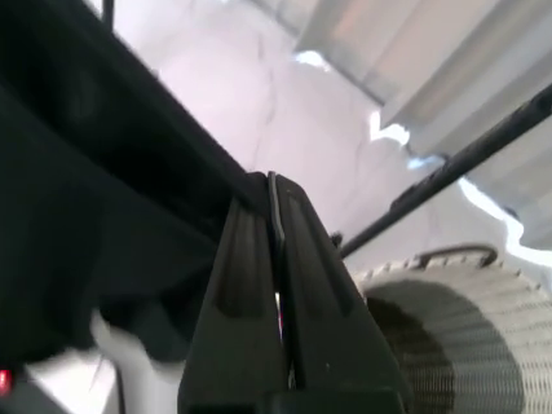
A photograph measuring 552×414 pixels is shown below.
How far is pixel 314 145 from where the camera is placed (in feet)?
4.465

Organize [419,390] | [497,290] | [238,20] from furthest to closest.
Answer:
[238,20] > [419,390] > [497,290]

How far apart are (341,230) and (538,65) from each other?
64.9cm

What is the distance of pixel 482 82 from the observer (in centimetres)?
120.6

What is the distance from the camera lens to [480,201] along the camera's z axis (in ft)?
4.789

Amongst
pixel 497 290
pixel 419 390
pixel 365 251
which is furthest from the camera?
pixel 365 251

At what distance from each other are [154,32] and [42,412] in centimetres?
114.5

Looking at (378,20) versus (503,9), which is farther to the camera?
(378,20)

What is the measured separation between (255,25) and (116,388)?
1282 mm

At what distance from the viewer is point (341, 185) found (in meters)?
1.329

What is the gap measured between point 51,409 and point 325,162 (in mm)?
999

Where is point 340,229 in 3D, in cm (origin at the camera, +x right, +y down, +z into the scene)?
(18.7, 6.6, 125.7)

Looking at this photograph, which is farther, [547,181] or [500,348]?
[547,181]

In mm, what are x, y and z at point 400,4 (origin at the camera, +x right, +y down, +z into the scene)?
(352, -579, 1216)

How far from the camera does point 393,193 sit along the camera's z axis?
54.68 inches

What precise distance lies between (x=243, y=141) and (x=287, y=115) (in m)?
0.196

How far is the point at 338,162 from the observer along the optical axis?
136.3cm

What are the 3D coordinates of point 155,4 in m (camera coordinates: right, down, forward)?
(-0.410, -0.693, 1.374)

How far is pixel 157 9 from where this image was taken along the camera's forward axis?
4.490 feet

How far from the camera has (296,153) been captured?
132.1 cm

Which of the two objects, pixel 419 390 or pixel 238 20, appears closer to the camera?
pixel 419 390

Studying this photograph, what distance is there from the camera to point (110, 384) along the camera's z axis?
64.3 cm

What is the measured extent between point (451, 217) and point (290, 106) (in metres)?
0.641
